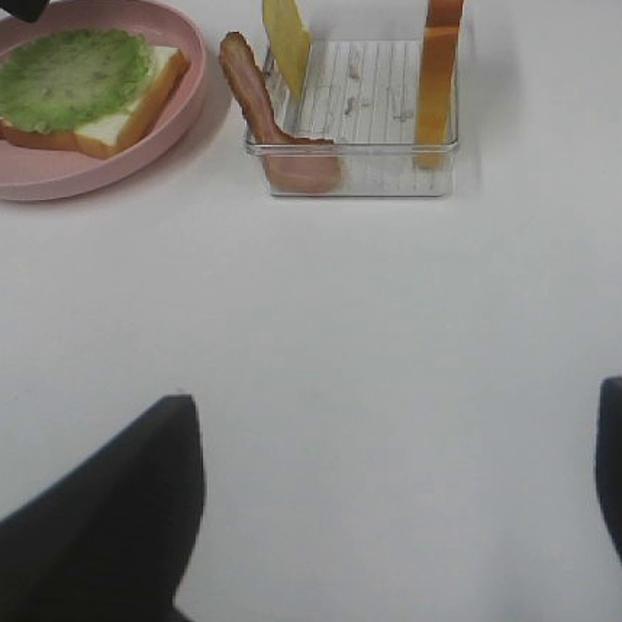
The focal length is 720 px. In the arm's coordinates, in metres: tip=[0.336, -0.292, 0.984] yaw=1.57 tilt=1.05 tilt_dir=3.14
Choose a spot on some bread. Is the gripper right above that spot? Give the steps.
Bread: pixel (116, 132)
Where the gripper would land: below the image
Offset right in the image ≈ -0.172 m
Offset up in the image ≈ 0.318 m
Image right, in the arm's axes = (cos(yaw), sin(yaw)) = (cos(1.57), sin(1.57)) = (0.001, 1.000)
Image up, in the arm's axes = (-sin(yaw), cos(yaw)) = (-1.000, 0.001)
Move = offset right · image right + offset up · image up = -0.172 · (0.001, 1.000) + 0.318 · (-1.000, 0.001) = (-0.318, -0.172) m
New position = tip + move = (0.336, -0.292) + (-0.318, -0.172) = (0.018, -0.464) m
Distance to move = √((-0.318)² + (-0.172)²) = 0.362 m
Lined up (within 0.02 m)? 0.362 ≥ 0.02, so no
